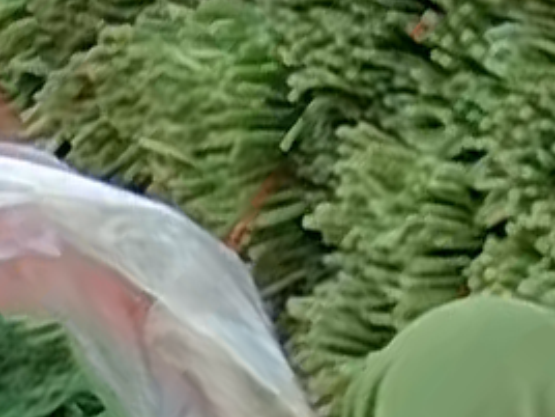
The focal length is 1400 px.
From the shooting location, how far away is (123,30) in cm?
100.3

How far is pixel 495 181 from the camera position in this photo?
767 millimetres

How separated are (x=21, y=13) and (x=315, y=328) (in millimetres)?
402

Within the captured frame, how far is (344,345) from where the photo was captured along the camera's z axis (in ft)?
2.724

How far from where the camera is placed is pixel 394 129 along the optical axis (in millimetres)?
843

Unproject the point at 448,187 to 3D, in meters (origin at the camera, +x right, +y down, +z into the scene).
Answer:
(0.094, -0.012, 0.777)

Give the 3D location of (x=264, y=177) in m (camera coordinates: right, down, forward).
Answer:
(-0.009, -0.020, 0.894)

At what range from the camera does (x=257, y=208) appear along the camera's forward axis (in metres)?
0.903

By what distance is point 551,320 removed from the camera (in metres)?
0.551

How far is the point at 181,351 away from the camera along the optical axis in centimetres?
73.9

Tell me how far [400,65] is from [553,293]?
0.574 ft

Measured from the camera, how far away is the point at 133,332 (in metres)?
0.769

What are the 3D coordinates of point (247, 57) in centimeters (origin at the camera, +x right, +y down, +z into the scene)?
(-1.9, -9.6, 88.2)

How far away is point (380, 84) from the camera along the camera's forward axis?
33.06 inches
